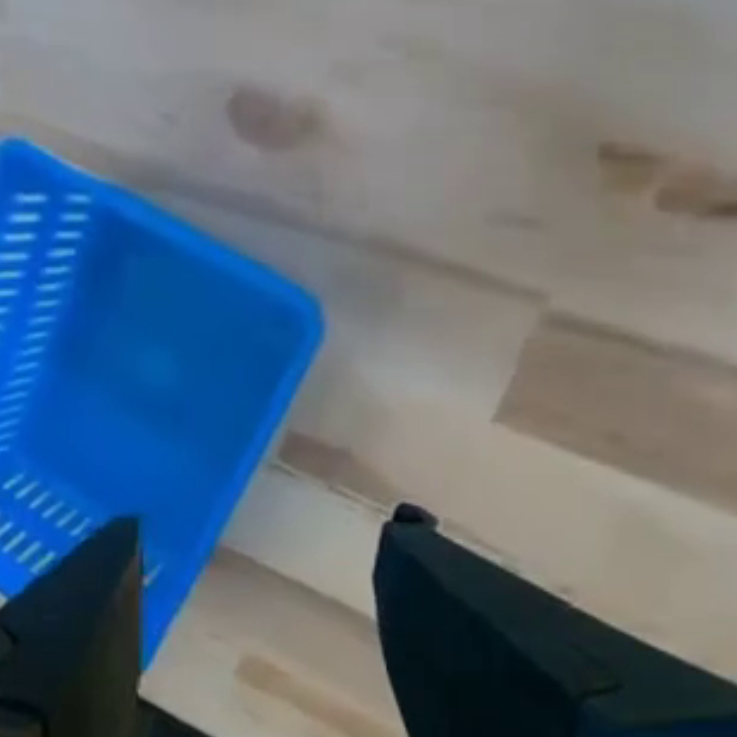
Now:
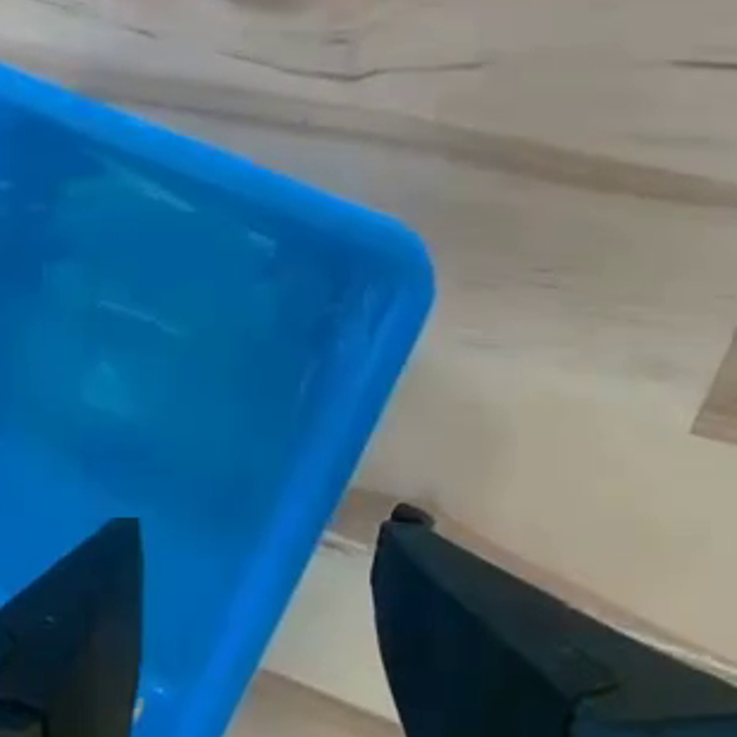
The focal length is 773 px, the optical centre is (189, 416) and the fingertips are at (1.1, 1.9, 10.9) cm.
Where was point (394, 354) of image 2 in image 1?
[300, 367]
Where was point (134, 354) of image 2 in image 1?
[156, 352]
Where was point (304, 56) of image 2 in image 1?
[288, 181]
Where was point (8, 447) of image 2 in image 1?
[86, 403]
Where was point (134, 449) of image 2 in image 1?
[158, 407]
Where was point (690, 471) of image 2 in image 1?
[490, 443]
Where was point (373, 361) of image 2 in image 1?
[289, 364]
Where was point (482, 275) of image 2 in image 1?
[377, 318]
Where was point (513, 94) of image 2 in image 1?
[403, 217]
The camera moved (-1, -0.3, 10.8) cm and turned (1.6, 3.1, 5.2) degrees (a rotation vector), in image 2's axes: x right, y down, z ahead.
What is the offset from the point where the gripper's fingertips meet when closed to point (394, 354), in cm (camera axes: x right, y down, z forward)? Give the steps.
In image 1: (300, 367)
Lens distortion: small
Corrected for the turn = (300, 367) rotated by (-1.6, -3.1, -5.2) degrees = (254, 381)
Parallax in x = 254 − 394 = -140 px
Pixels from centre = 254 − 189 = 65 px
Depth = (focal length × move right − pixels from centre × move ahead) ÷ parallax = (773 × (-1) − 65 × 10.8) ÷ (-140) = (-773 − 702) ÷ (-140) = -1475 ÷ (-140) = 10.5 cm
Right of the camera = (x − centre x) × depth ÷ focal length = (394 − 189) × 10.5 ÷ 773 = 2.8 cm
Down from the camera = (y − centre y) × depth ÷ focal length = (354 − 416) × 10.5 ÷ 773 = -0.8 cm
Offset = (right, down, depth) − fingertips = (2.8, -0.8, 10.5) − (1.1, 1.9, 10.9) = (1.7, -2.7, -0.4) cm
Between the fingers? no
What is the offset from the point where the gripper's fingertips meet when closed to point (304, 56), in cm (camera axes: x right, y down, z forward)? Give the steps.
In image 1: (288, 181)
Lens distortion: small
Corrected for the turn = (288, 181) rotated by (-1.6, -3.1, -5.2) degrees = (225, 199)
Parallax in y = 199 − 56 = 143 px
Pixels from centre = 199 − 416 = -217 px
Depth = (focal length × move down − pixels from centre × move ahead) ÷ parallax = (773 × (-0.3) − (-217) × 10.8) ÷ 143 = (-231.9 − (-2343.6)) ÷ 143 = 2111.7 ÷ 143 = 14.8 cm
Right of the camera = (x − centre x) × depth ÷ focal length = (304 − 189) × 14.8 ÷ 773 = 2.2 cm
Down from the camera = (y − centre y) × depth ÷ focal length = (56 − 416) × 14.8 ÷ 773 = -6.9 cm
Offset = (right, down, depth) − fingertips = (2.2, -6.9, 14.8) − (1.1, 1.9, 10.9) = (1.1, -8.8, 3.9) cm
Between the fingers? no
